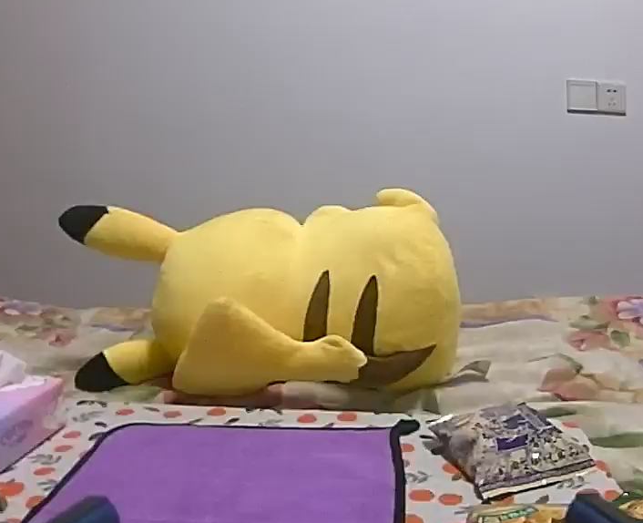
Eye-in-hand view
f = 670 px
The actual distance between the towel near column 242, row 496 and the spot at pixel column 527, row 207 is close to 57 inches.
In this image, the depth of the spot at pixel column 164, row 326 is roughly 32 inches.
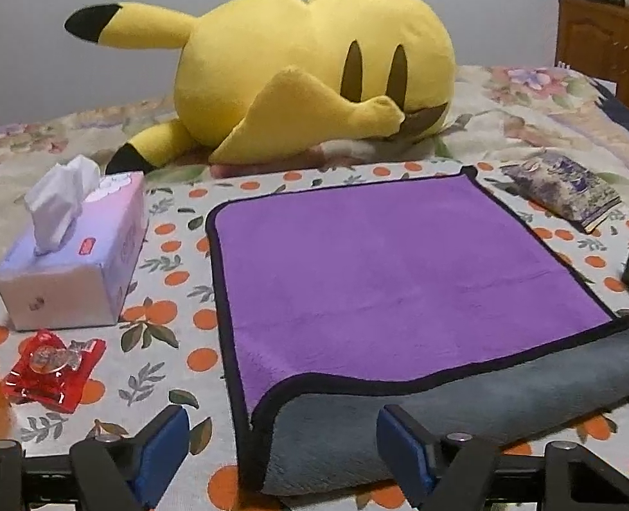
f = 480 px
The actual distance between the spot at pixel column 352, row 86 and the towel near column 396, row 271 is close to 12 inches.
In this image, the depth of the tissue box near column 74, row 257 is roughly 12 inches.
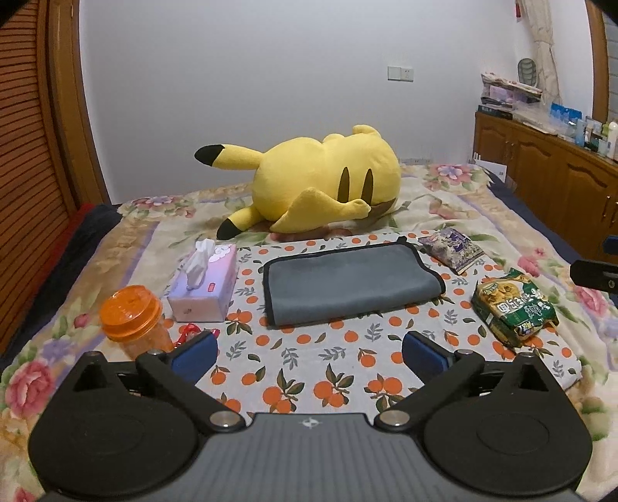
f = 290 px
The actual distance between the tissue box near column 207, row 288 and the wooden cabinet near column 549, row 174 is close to 64 inches.
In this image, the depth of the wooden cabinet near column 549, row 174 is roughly 41 inches.
